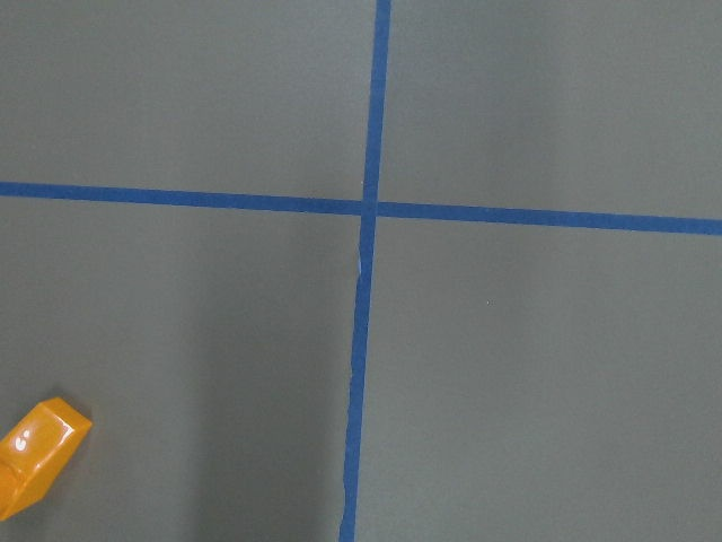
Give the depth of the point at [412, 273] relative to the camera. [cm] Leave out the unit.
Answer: 34.4
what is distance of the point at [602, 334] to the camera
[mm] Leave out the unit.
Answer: 335
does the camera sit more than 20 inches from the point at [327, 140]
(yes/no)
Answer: No
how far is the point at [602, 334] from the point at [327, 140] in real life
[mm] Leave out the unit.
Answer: 220
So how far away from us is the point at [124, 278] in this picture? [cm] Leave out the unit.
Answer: 35.5
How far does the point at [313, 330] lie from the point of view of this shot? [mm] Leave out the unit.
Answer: 346
